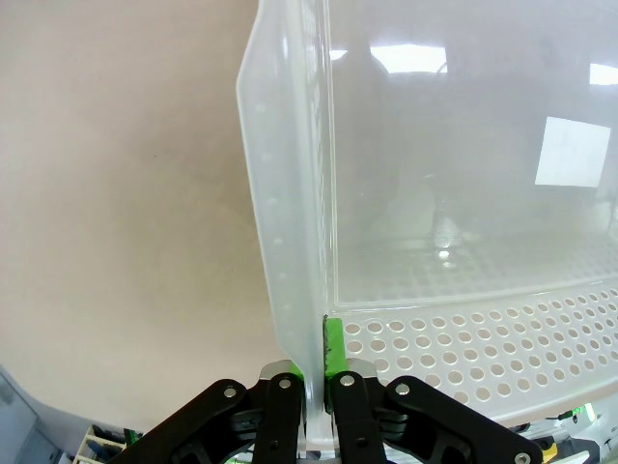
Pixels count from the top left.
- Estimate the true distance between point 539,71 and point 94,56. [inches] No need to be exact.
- About 9in
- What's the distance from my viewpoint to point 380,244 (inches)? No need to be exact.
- About 7in
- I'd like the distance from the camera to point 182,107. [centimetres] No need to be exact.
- About 15cm
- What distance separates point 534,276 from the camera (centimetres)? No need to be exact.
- About 19cm
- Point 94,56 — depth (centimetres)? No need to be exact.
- About 14cm
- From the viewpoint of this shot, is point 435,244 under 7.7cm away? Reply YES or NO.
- NO
